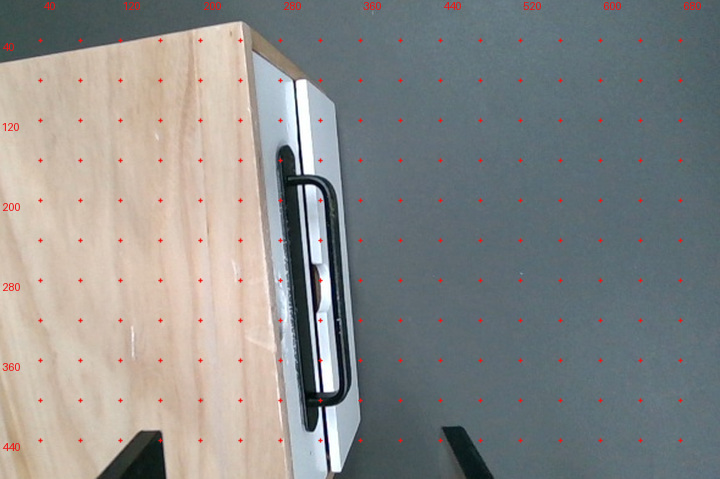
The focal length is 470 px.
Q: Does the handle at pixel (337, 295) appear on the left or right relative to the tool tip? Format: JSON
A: {"result": "right"}
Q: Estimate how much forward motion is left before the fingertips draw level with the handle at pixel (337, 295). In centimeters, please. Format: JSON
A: {"result_cm": 18.6}
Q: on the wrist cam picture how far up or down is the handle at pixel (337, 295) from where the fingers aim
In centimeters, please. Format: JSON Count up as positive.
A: {"up_cm": 3.5}
